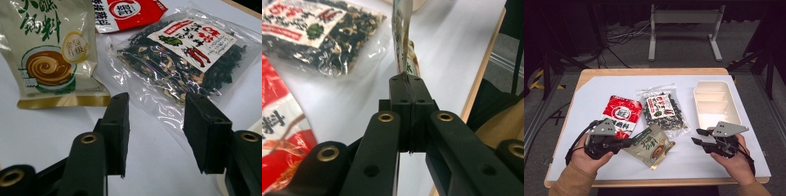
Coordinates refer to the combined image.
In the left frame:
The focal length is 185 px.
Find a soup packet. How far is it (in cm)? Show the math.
Location: (53, 47)
Opposite edges: (3, 56), (95, 39)
Apparent size = sqrt((95 - 3)**2 + (56 - 39)**2) = 94 px
Actual size ~ 9.0 cm
Depth = focal length * actual size / apparent size = 185 * 9.0 / 94 = 17.7 cm
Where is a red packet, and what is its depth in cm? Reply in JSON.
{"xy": [129, 7], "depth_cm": 37.4}
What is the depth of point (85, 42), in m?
0.179
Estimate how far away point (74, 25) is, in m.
0.172
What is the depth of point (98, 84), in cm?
19.0
